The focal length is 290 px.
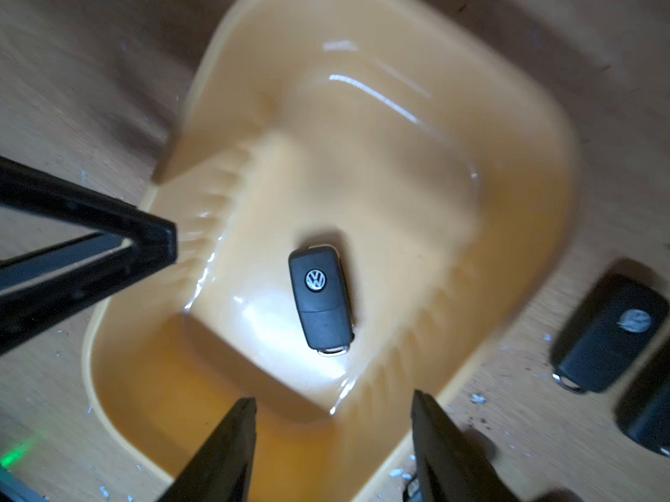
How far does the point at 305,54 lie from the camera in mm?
152

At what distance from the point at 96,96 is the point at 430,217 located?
240 millimetres

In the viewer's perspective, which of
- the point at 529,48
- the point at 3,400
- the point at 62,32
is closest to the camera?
the point at 529,48

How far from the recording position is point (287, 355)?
0.20m

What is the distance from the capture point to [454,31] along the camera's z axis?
11.1 centimetres

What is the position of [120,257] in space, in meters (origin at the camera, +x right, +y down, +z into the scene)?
(-0.069, 0.002, 0.090)

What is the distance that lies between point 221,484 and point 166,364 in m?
0.13

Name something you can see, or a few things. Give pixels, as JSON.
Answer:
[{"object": "box", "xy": [533, 216]}]

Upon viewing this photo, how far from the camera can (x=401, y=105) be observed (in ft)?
0.55

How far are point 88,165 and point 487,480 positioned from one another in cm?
27.6

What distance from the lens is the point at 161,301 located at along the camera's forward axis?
7.07 inches

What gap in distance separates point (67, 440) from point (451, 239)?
358 mm

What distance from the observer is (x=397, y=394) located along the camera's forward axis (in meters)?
0.17

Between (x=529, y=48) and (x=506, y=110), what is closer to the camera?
(x=506, y=110)

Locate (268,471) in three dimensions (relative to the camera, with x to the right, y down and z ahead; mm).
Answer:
(-40, 123, 171)

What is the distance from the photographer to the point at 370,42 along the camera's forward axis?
0.15 metres

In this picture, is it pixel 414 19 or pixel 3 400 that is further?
pixel 3 400

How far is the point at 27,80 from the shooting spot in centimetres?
19.8
